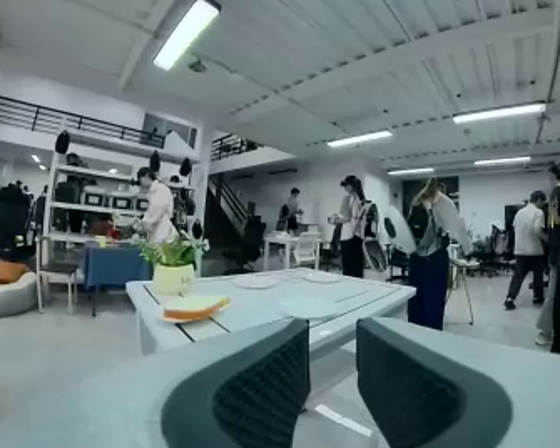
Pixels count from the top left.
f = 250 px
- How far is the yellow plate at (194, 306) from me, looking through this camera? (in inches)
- Approximately 21.4 inches.
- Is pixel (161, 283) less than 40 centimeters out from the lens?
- no
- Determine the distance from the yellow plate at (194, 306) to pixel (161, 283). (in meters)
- 0.224 meters
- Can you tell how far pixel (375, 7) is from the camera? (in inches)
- About 62.4 inches from the camera.
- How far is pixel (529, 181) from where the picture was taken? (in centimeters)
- 377.8 centimeters or so.
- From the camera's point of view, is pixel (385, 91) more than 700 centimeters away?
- no
